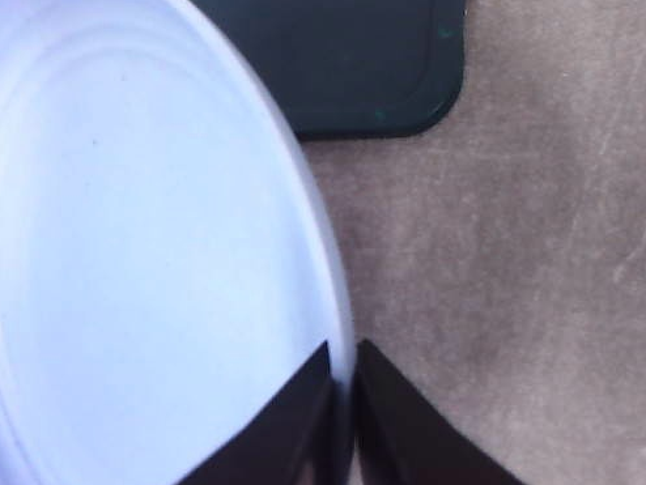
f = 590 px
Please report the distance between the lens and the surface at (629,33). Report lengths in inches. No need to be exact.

Depth: 8 in.

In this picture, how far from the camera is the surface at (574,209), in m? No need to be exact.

I'd say 0.20 m.

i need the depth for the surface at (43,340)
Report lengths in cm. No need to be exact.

The depth is 21 cm.

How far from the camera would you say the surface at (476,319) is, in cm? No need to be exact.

It's about 21 cm away.

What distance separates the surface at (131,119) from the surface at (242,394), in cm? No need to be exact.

About 8 cm.

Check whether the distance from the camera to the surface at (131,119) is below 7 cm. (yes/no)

No

